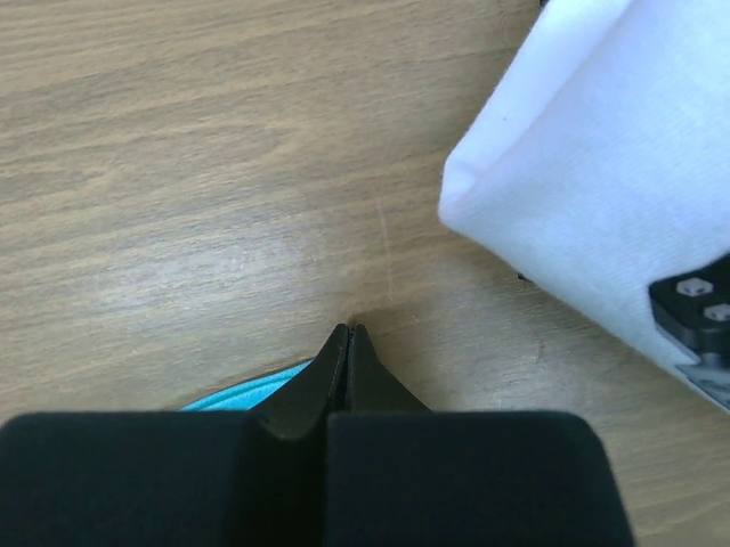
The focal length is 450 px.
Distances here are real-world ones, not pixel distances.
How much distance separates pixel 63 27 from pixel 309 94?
8.4 centimetres

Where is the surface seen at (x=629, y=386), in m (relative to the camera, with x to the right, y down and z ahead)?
(0.089, 0.038, 0.151)

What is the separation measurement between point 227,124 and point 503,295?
107 mm

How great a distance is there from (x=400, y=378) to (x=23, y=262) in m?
0.139

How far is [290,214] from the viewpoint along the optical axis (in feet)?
0.490

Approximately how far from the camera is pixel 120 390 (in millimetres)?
160

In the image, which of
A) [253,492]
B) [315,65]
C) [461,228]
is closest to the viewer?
[253,492]

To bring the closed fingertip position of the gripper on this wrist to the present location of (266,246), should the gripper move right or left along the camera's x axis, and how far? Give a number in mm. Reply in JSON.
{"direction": "left", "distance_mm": 28}

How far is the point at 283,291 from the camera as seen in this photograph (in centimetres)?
15.3

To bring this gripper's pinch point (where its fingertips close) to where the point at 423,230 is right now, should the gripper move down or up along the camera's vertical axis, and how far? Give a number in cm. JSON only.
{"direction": "up", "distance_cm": 3.5}

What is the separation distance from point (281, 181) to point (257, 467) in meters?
0.119

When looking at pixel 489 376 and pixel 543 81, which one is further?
pixel 489 376

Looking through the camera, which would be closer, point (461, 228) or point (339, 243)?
point (461, 228)

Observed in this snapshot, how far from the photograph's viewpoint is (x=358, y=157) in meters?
0.146

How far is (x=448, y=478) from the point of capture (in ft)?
0.101

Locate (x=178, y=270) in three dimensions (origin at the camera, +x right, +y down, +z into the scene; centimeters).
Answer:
(-6.5, -0.2, 15.4)

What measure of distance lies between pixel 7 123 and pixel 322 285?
12.0 cm

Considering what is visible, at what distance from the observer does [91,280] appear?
0.155 m

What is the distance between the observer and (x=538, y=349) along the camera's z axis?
151 mm

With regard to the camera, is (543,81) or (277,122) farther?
(277,122)

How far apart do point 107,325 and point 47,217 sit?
43mm

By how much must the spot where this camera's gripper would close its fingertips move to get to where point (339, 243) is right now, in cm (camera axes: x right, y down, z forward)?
(-0.4, -3.1, 0.1)

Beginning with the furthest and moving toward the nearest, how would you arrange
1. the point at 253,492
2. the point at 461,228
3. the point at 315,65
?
the point at 315,65
the point at 461,228
the point at 253,492

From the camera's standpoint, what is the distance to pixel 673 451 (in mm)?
153

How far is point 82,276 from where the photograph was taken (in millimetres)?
155

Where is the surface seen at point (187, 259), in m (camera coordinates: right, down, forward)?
(-0.062, -0.006, 0.153)

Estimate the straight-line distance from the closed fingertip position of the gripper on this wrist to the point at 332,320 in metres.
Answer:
0.008
